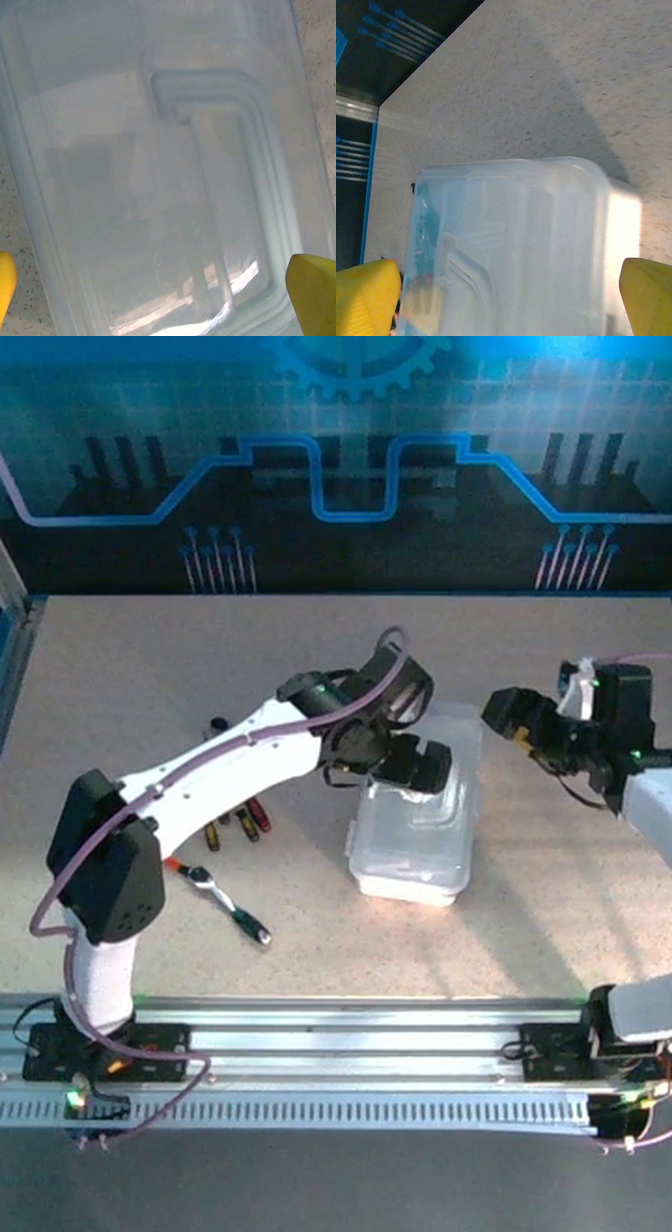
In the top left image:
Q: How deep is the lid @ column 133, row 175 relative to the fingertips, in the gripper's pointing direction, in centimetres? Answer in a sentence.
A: The gripper's remaining advance to be level with the lid @ column 133, row 175 is 14.0cm.
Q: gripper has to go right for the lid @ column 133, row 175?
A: No.
